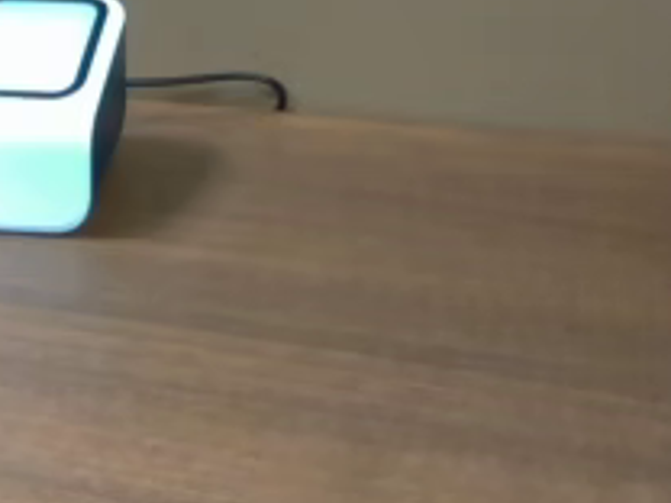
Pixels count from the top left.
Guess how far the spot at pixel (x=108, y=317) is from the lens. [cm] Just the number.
45.1
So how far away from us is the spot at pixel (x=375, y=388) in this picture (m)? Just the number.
0.420
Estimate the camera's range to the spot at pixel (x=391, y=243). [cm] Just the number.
51.2
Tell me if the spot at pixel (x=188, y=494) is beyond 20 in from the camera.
No
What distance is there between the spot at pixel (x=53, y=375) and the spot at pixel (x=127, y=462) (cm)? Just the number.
6.0
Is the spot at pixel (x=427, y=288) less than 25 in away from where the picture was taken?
Yes
